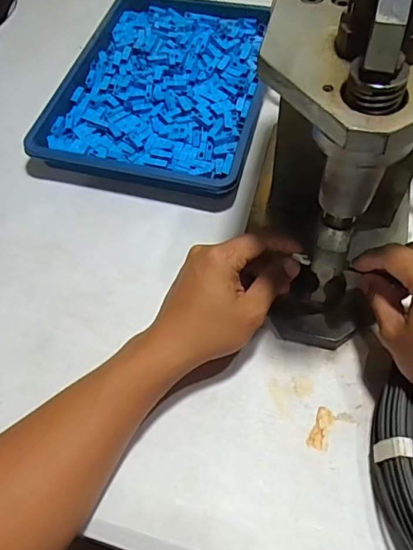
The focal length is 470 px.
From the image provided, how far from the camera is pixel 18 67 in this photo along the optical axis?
2.047 ft

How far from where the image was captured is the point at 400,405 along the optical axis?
1.100 ft

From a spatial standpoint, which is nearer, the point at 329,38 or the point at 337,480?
the point at 329,38

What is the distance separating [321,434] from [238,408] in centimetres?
6.7

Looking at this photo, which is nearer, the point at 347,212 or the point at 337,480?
the point at 347,212

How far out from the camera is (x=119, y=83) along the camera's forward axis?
581 mm

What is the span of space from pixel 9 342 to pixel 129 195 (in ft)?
0.657

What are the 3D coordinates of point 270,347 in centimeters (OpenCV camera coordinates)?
(5.6, 6.4, 41.4)

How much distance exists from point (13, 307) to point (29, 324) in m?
0.026

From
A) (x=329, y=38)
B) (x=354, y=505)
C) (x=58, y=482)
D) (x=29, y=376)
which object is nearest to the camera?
(x=329, y=38)

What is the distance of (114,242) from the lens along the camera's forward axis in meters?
0.480

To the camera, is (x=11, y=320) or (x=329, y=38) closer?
(x=329, y=38)

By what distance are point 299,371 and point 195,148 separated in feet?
0.875

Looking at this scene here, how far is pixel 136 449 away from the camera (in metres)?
0.368

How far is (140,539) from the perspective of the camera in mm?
332

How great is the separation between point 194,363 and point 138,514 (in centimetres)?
11.5

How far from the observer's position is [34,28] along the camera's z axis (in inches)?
25.76

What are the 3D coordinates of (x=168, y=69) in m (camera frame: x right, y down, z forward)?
(-0.048, -0.257, 0.585)

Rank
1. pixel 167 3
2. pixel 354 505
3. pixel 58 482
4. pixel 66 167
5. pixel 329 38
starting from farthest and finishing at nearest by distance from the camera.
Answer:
pixel 167 3
pixel 66 167
pixel 354 505
pixel 58 482
pixel 329 38

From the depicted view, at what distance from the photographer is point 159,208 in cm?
50.2

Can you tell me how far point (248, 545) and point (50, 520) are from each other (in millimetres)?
136

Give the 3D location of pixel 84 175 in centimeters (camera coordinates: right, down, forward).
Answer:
(-13.7, -11.2, 52.6)

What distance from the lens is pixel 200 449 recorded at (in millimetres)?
367
